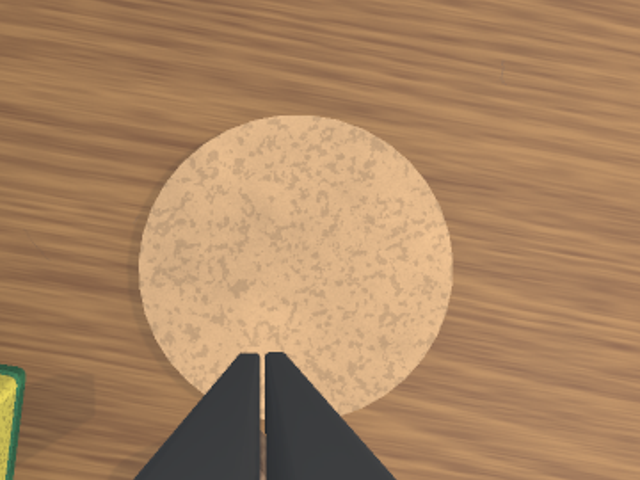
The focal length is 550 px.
the surface at x=479, y=463 camera range (m) = 0.204
the coaster located at x=297, y=258 camera range (m) = 0.179
the surface at x=411, y=16 camera range (m) = 0.171
the surface at x=372, y=79 camera range (m) = 0.173
